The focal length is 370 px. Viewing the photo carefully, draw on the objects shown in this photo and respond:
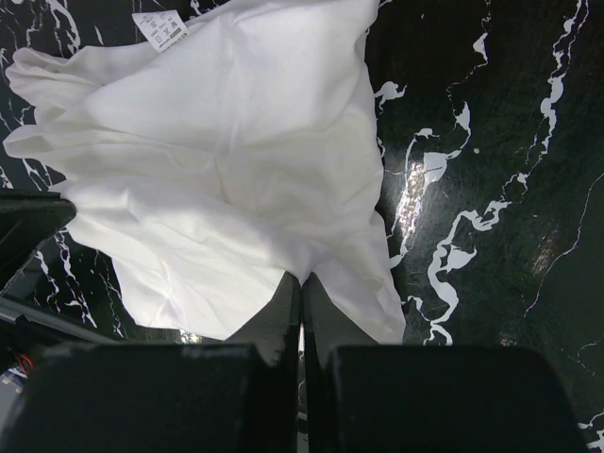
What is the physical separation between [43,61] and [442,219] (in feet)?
0.908

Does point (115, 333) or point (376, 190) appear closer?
point (376, 190)

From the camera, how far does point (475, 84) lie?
182 mm

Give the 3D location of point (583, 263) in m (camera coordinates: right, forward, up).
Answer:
(0.158, 0.207, -0.019)

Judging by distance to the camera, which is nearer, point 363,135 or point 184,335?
point 363,135

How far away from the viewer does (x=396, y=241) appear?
0.236 metres

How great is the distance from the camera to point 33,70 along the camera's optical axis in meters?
0.243

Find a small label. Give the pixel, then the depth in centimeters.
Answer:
(162, 28), 21.2 centimeters

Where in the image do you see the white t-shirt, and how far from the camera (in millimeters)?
[226, 160], 224 millimeters

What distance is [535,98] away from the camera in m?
0.177

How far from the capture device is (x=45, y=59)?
24.1 cm

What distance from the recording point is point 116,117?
0.742ft

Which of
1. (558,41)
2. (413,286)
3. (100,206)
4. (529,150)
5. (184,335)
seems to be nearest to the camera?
(558,41)

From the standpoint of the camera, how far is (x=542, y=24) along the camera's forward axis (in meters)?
0.163

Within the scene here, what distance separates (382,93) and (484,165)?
0.067 m

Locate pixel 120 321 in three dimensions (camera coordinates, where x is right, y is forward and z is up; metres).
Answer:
(-0.190, 0.376, -0.093)

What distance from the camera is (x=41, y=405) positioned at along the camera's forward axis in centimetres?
3.1

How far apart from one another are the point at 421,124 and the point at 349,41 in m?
0.058

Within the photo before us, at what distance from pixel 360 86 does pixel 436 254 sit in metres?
0.112
